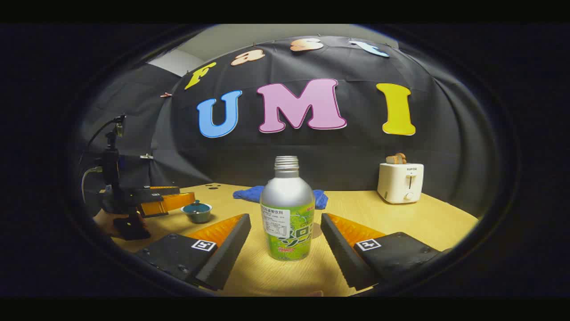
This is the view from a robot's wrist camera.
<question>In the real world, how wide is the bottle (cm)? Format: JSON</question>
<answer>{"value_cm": 6.1}</answer>
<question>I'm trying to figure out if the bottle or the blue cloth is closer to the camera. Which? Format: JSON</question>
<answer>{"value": "bottle"}</answer>
